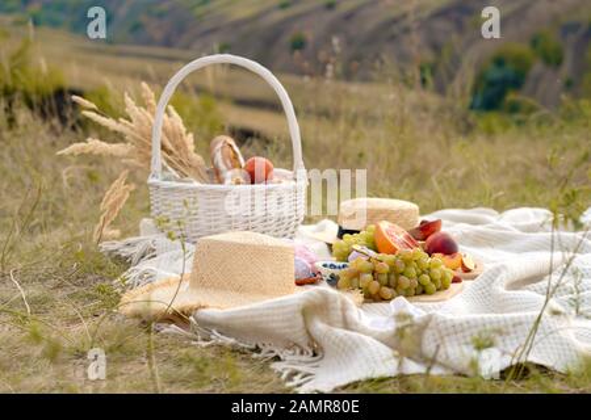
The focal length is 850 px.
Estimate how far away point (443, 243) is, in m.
3.42
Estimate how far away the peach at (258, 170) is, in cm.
365.8
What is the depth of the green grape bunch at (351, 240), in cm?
338.3
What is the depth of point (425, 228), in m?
3.61
